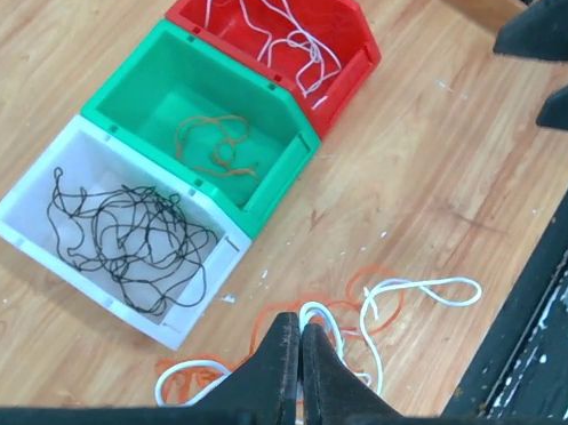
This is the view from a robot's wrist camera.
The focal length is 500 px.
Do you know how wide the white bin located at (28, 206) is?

approximately 11.8 centimeters

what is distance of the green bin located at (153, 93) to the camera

approximately 49.0 centimeters

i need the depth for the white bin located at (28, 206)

approximately 41.2 centimeters

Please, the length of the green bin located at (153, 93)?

approximately 18.3 centimeters

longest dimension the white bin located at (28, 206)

approximately 18.6 centimeters

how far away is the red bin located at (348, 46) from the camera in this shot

approximately 51.0 centimeters

